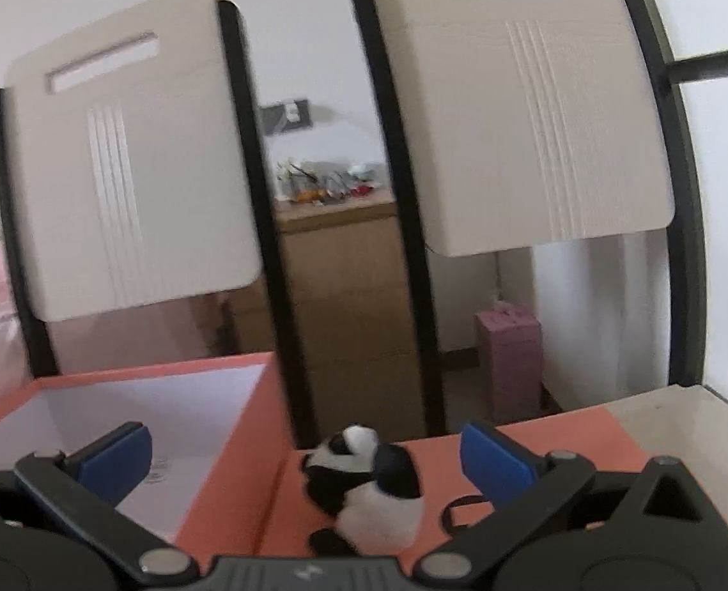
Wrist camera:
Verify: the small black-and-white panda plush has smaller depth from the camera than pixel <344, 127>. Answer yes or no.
Yes
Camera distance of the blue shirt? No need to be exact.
I can't answer that: there isn't a blue shirt in the photo.
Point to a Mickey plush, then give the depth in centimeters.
I can't answer that: there isn't a Mickey plush in the photo.
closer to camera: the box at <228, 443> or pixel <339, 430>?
The box at <228, 443>
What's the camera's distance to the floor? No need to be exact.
130 cm
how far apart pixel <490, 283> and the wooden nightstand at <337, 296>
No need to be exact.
62 cm
